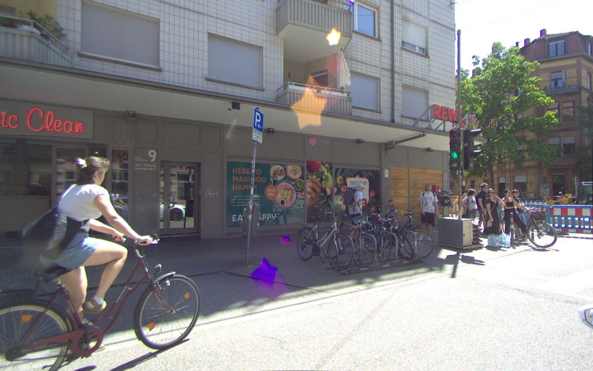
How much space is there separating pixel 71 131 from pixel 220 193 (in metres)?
3.92

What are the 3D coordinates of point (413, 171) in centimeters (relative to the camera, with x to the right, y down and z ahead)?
(518, -72, 1370)

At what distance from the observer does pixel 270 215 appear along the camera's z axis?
9999mm

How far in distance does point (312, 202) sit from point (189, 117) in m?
4.85

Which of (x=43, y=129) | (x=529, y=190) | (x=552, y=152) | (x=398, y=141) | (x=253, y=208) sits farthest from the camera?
(x=529, y=190)

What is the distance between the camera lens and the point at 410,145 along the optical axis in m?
13.5

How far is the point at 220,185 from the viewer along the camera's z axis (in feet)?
30.4

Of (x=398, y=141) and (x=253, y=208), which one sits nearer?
(x=253, y=208)

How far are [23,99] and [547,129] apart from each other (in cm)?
4206

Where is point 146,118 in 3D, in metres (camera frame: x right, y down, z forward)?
(-4.12, -1.80, 8.25)

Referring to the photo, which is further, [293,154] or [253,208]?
[293,154]

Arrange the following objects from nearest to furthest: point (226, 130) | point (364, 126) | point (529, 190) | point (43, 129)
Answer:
point (43, 129) → point (226, 130) → point (364, 126) → point (529, 190)

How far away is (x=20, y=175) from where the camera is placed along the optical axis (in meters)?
10.6

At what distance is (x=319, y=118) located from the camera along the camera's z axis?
9.24 m

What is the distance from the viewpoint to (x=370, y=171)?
12254mm

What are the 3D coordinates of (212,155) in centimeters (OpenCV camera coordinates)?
(-259, -93, 908)

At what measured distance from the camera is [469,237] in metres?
8.57

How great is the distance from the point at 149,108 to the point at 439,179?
41.5 ft

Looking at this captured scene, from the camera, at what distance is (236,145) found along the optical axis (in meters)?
9.51

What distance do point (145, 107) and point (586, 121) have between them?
40198 mm

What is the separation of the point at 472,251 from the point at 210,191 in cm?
735

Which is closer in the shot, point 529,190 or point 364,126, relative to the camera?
point 364,126

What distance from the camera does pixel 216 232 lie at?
29.9 feet
